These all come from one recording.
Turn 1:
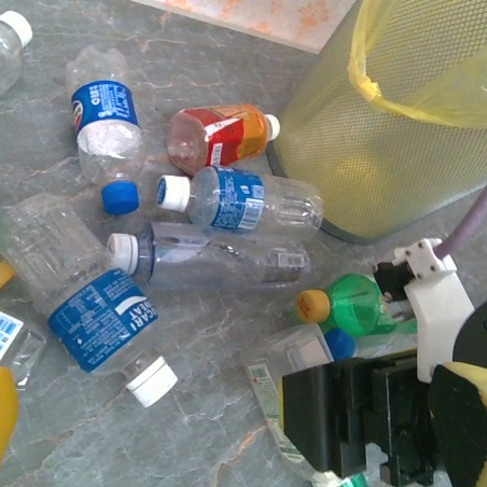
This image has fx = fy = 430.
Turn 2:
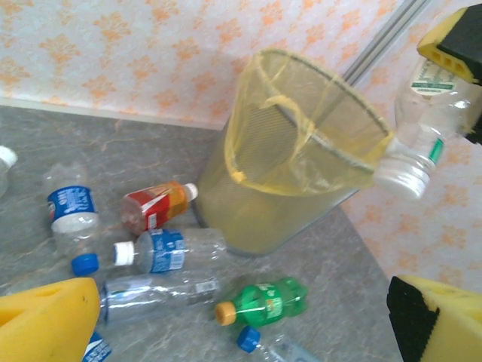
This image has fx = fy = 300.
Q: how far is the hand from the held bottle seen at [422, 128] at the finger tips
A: It's 0.219 metres.
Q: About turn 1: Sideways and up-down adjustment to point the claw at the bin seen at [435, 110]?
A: You'd go 0.165 metres to the right and 0.013 metres up.
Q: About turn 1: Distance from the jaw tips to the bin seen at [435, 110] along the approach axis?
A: About 0.265 metres along the axis.
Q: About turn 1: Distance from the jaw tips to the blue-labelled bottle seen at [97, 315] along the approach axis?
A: The blue-labelled bottle seen at [97, 315]: 0.149 metres.
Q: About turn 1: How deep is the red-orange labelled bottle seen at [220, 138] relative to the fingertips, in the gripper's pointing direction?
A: Around 0.331 metres forward.
